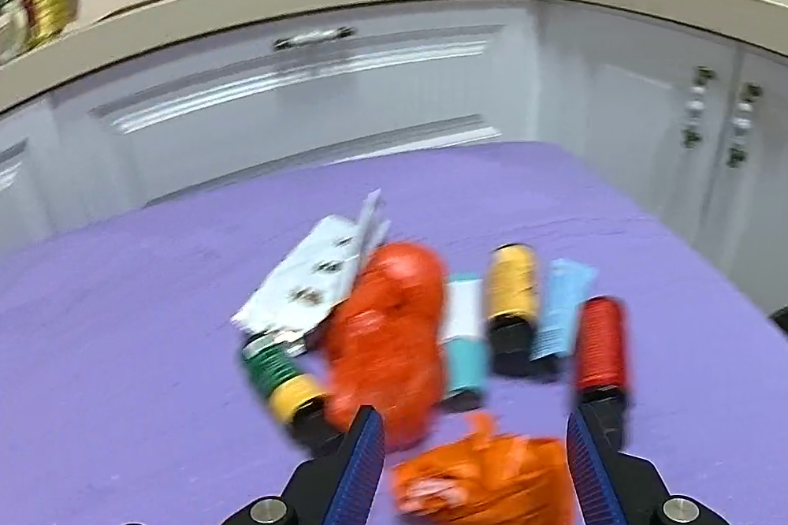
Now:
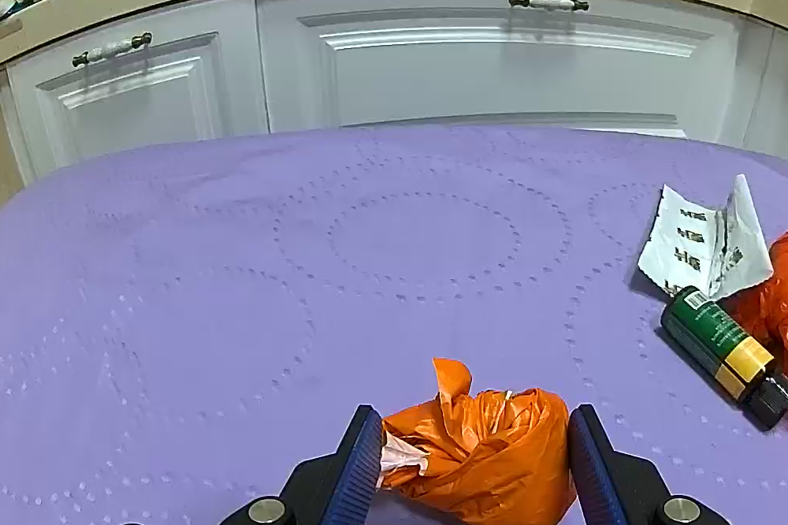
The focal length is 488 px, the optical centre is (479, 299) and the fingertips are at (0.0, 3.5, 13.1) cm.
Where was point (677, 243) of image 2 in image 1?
[301, 282]
